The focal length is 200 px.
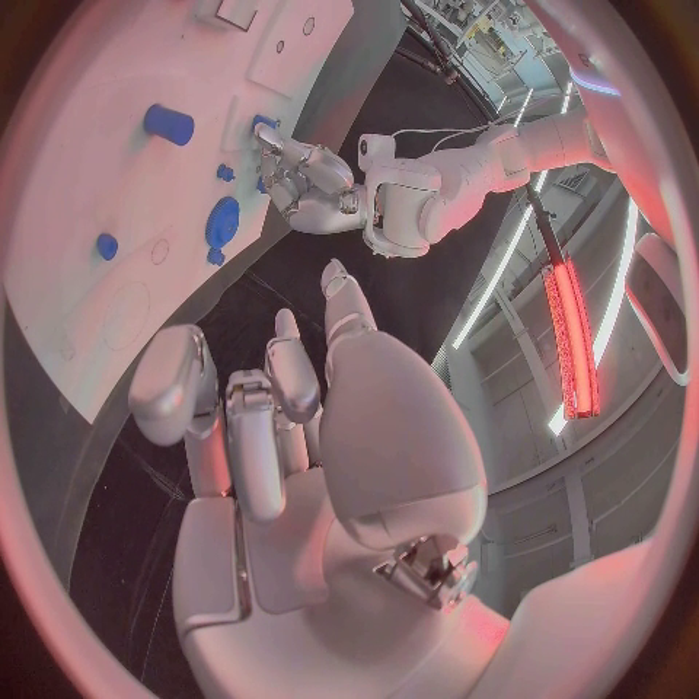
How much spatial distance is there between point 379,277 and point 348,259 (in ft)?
0.63

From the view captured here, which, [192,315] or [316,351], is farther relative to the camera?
[316,351]

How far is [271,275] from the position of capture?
35.58 inches

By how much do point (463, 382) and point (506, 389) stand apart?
32.98 inches

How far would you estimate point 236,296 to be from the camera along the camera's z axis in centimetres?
80.4

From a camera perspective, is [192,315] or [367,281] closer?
[192,315]

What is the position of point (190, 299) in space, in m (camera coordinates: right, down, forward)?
(-0.228, -0.060, 0.237)

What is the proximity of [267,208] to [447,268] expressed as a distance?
3.627 feet

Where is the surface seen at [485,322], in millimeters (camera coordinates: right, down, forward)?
(2293, -342, 2657)

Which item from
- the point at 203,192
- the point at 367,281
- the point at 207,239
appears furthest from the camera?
the point at 367,281

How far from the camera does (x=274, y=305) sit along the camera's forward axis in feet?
2.97

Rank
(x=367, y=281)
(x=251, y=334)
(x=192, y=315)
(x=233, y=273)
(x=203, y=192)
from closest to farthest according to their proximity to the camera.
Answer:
(x=203, y=192), (x=192, y=315), (x=233, y=273), (x=251, y=334), (x=367, y=281)

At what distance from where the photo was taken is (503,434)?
1935 millimetres

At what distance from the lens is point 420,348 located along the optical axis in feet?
4.13

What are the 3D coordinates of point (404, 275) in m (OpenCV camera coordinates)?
(0.351, -0.337, 1.067)

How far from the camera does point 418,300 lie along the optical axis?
3.727 ft

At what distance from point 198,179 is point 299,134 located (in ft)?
0.76

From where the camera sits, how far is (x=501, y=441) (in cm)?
190.7

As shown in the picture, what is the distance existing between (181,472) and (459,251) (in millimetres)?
1637

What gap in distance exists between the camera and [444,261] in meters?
1.06

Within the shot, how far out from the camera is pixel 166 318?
196 millimetres

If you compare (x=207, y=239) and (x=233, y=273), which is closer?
(x=207, y=239)

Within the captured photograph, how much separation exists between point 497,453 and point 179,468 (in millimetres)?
2891
